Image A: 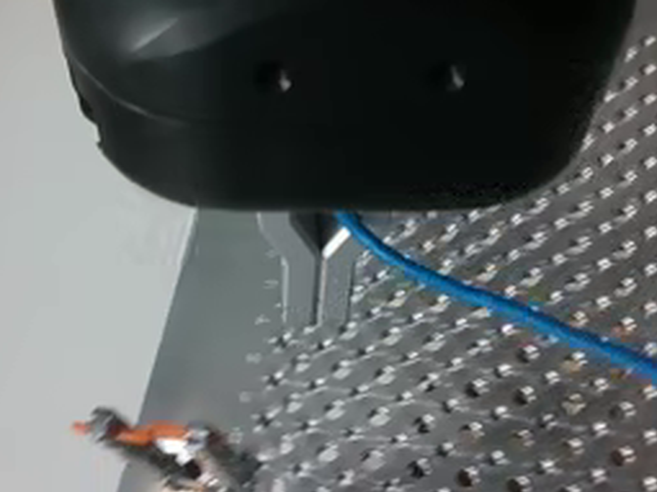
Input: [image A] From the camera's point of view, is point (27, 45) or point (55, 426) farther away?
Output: point (27, 45)
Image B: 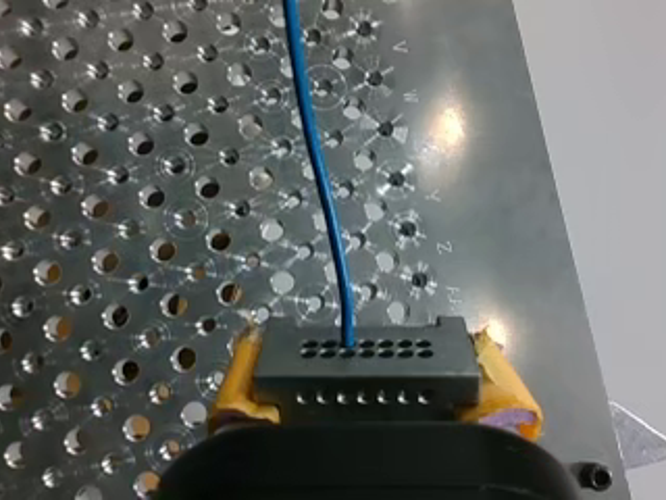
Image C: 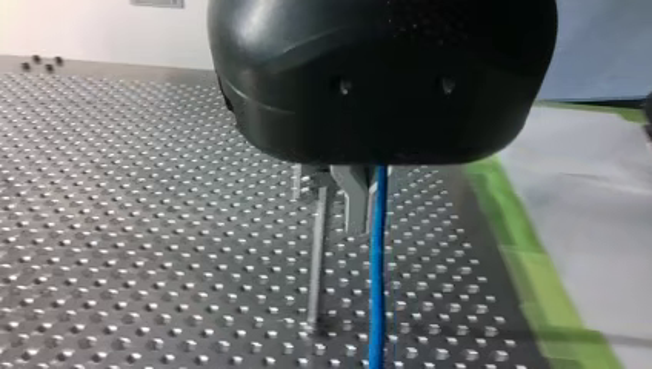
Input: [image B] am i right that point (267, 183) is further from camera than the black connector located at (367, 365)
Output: yes
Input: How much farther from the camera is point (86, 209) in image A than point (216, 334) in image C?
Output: 135mm
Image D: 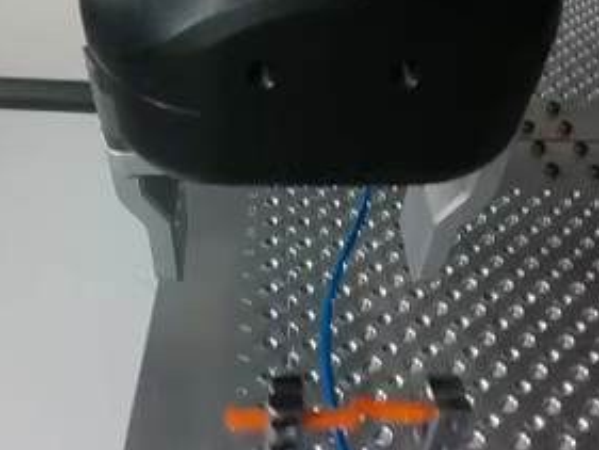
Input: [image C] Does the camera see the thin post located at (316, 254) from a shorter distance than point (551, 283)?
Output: yes
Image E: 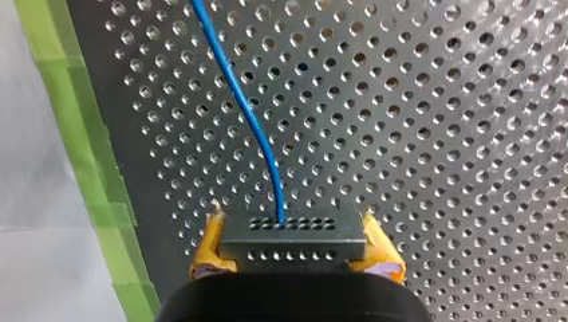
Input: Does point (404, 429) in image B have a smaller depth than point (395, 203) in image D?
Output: yes
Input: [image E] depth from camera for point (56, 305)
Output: approx. 436mm
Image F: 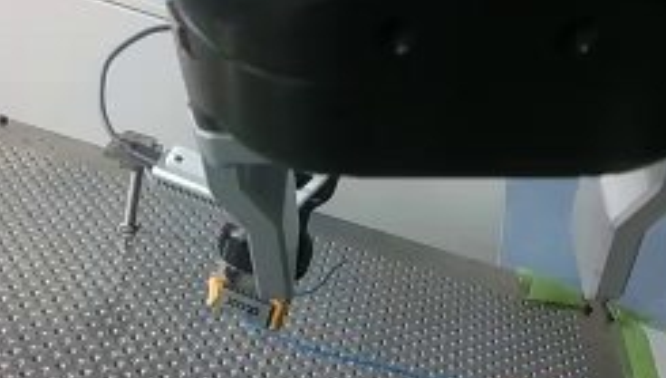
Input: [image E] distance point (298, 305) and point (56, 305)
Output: approx. 449mm
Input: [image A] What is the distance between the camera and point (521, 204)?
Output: approx. 401mm
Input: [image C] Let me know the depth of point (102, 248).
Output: approx. 356mm
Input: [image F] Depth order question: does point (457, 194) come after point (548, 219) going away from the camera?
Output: yes
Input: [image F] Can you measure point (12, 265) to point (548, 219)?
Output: approx. 686mm
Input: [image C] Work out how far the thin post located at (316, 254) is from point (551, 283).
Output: approx. 208mm
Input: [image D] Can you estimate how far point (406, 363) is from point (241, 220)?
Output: approx. 137mm
